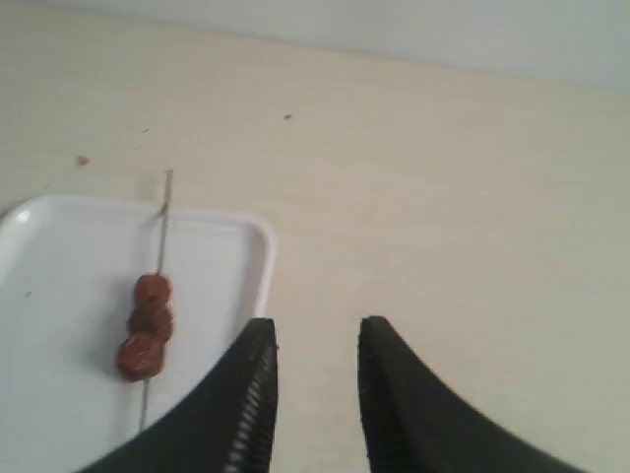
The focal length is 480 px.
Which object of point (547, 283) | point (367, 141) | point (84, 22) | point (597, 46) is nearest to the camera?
point (547, 283)

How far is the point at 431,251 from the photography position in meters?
0.356

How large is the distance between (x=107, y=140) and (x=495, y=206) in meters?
0.320

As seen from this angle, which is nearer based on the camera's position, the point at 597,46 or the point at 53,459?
the point at 53,459

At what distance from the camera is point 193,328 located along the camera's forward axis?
307 millimetres

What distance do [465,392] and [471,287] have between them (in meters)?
0.075

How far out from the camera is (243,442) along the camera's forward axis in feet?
0.235

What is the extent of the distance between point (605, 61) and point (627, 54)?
0.059 ft

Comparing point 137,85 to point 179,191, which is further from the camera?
point 137,85

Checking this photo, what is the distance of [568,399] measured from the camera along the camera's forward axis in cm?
29.7

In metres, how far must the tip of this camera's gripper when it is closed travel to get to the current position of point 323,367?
0.188

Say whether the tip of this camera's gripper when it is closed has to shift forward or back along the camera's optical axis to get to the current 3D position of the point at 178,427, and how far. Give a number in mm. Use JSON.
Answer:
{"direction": "back", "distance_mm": 49}

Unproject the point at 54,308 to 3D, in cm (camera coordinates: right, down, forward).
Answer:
(-16.3, 5.8, 31.0)

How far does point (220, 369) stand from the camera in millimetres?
90

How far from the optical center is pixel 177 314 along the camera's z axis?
1.024ft

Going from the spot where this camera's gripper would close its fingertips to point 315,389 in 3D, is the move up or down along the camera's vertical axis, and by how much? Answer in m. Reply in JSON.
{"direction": "down", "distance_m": 0.069}

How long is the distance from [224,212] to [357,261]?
104mm

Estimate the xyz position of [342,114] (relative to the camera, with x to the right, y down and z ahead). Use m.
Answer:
(0.026, -0.094, 0.442)

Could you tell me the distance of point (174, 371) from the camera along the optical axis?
29.0 centimetres

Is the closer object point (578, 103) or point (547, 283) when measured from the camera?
point (547, 283)

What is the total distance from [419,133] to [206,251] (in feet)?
0.712

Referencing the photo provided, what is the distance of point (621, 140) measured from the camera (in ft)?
1.478

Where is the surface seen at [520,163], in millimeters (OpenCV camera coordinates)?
(179, -47, 422)

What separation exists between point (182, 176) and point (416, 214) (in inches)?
7.34

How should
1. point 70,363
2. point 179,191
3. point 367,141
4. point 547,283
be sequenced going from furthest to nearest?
point 367,141 → point 179,191 → point 547,283 → point 70,363

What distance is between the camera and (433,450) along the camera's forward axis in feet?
0.215

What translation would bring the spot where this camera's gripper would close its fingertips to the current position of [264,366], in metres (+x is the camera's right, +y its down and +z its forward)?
(-0.011, -0.005, -0.025)
